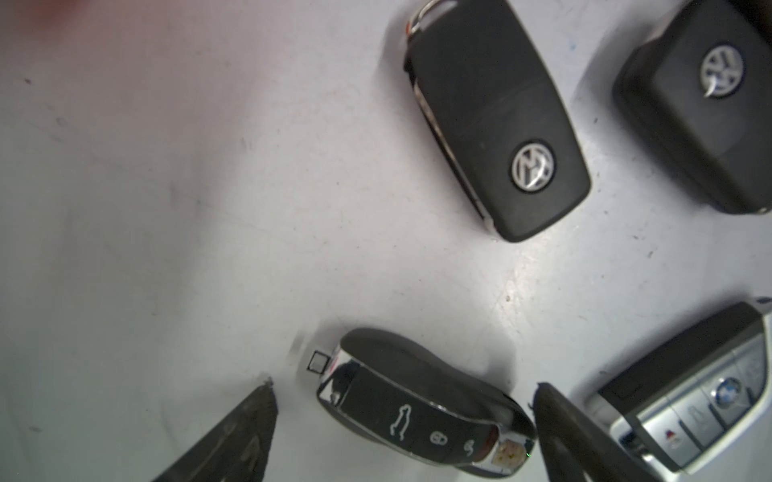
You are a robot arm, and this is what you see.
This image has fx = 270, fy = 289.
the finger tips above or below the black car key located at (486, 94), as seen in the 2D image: below
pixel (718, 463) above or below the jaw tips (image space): below
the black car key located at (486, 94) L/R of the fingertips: right
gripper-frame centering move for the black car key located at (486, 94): 2.3 cm to the right / 8.8 cm up
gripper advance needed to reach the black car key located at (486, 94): 1.7 cm
